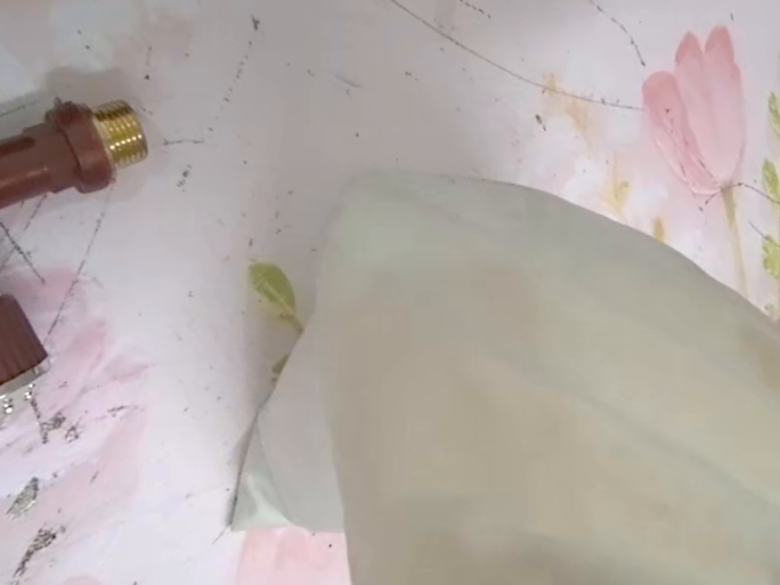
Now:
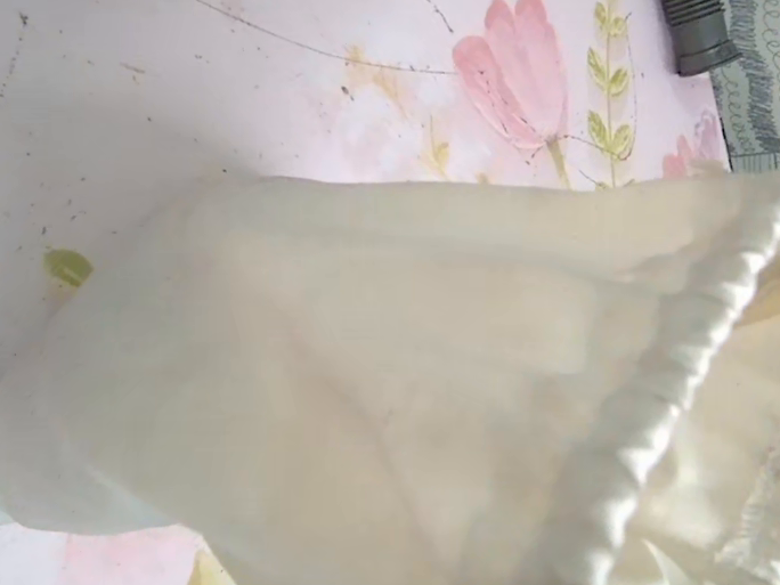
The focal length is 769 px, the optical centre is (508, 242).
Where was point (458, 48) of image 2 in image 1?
[649, 83]
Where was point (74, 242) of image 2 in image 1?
[276, 256]
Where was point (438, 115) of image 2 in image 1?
[622, 152]
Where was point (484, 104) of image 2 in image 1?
[666, 144]
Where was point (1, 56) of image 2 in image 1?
[231, 60]
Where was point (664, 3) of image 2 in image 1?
out of view
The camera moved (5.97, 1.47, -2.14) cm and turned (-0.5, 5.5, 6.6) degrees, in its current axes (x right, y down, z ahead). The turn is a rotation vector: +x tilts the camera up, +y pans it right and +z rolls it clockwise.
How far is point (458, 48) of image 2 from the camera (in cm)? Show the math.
Same point in image 1: (649, 83)
Lens distortion: small, but non-square pixels can throw off triangulation
Estimated depth ≈ 48.2 cm
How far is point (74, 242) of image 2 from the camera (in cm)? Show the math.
Same point in image 1: (276, 256)
Lens distortion: small
With the camera's turn undone = (276, 256) rotated by (0.5, -5.5, -6.6) degrees = (196, 281)
Shift in x = 196 - 74 = 122 px
Pixels from centre = 196 - 508 = -312 px
Depth = (focal length * move right - pixels from centre * move ahead) / shift = (769 * 5.97 - (-312) * (-2.14)) / 122 = (4590.93 - 667.68) / 122 = 3923.25 / 122 = 32.2 cm
